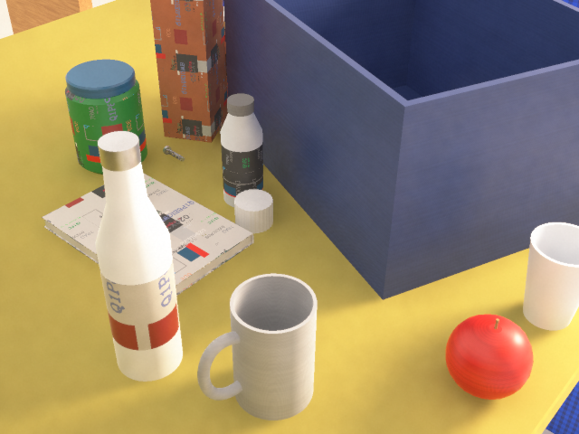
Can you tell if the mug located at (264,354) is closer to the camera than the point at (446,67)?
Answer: yes
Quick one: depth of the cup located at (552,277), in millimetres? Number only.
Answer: 672
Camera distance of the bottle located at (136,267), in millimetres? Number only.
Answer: 581
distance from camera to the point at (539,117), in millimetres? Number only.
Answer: 706
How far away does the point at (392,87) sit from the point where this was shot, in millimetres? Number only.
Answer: 1124
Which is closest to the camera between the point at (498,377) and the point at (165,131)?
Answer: point at (498,377)
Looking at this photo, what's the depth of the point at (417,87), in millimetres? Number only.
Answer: 1109
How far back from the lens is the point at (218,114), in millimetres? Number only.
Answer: 1007
